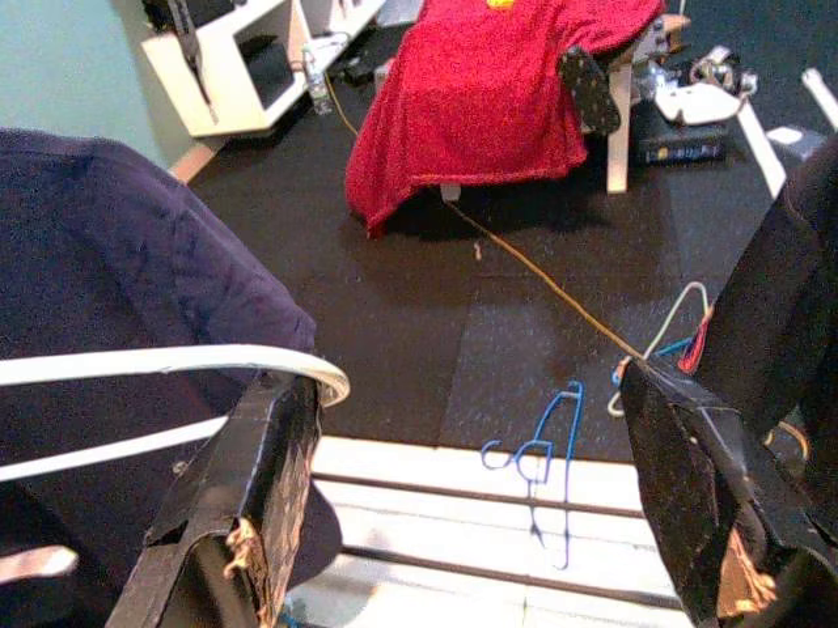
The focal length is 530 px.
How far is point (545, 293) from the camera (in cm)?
112.5
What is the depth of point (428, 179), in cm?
117.2
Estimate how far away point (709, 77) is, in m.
1.465
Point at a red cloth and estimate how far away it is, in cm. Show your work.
Pixel: (469, 110)
Edge pixels: (397, 56), (586, 153)
Size in the image = √((586 − 397)² + (153 − 56)²) = 212 px
True size ≈ 45.2 cm
Distance = focal length × true size / size in the image = 530 × 45.2 / 212 = 113.0 cm
